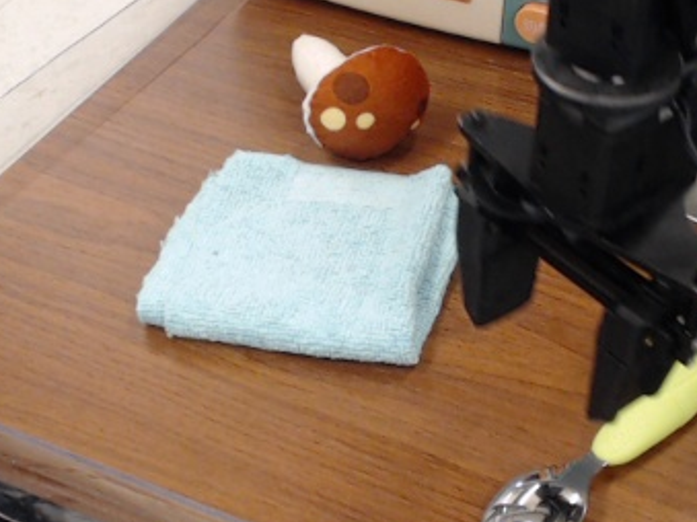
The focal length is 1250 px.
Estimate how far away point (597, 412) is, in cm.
37.9
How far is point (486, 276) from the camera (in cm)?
39.9
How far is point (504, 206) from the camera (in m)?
0.385
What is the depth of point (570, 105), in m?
0.333
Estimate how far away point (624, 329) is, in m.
0.349
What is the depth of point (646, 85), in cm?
31.9
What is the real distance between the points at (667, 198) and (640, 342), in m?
0.044
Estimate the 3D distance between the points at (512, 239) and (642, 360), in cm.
6.8
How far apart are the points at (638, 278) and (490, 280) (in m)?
0.059
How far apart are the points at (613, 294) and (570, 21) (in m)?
0.083
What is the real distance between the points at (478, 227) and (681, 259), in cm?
7.2
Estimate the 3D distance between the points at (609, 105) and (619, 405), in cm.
9.5
